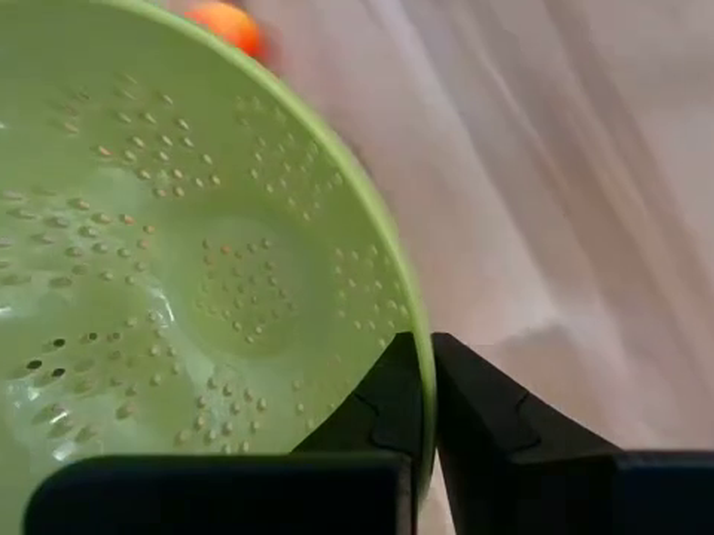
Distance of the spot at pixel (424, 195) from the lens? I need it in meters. It's about 0.202 meters away.
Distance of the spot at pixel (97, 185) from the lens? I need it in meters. 0.137 meters.
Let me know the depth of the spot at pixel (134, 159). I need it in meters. It's 0.134 meters away.
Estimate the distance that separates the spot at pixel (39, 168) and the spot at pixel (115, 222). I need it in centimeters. The distance is about 2.3 centimeters.
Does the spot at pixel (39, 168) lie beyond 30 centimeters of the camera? nope
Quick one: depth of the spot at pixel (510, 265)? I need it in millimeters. Its depth is about 191 millimeters.
